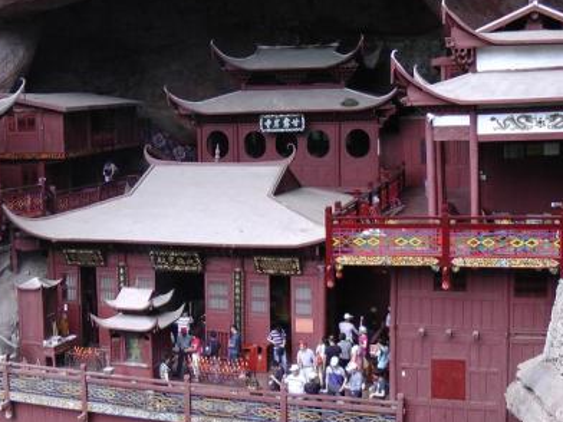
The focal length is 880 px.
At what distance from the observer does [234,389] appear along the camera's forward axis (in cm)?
1942

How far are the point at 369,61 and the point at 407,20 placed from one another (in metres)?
2.11

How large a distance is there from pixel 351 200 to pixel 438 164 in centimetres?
514

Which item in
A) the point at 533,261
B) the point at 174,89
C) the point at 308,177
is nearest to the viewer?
the point at 533,261

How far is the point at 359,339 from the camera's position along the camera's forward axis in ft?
67.4

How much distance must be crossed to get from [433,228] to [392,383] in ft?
12.3

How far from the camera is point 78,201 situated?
1110 inches

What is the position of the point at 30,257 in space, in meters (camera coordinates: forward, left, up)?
(25.22, 7.32, -1.37)

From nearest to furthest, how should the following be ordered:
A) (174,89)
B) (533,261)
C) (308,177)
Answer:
(533,261), (308,177), (174,89)

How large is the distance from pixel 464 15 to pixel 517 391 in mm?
13511

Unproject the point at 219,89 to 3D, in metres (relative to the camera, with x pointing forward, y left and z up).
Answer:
(36.02, 2.58, 5.00)

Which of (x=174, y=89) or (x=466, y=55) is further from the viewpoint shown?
(x=174, y=89)

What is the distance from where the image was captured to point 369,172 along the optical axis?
97.2 ft

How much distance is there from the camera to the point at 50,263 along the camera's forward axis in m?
24.3

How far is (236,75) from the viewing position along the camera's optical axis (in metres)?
30.9

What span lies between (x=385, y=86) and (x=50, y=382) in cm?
1891

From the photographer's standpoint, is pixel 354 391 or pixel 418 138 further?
pixel 418 138

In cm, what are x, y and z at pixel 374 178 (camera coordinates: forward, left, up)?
(2951, -308, 108)

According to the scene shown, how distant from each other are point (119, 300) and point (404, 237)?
22.5ft

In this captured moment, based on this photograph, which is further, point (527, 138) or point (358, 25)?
point (358, 25)

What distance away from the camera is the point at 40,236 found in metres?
23.2

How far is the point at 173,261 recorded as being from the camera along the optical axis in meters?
22.8

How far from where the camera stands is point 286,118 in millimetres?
29564
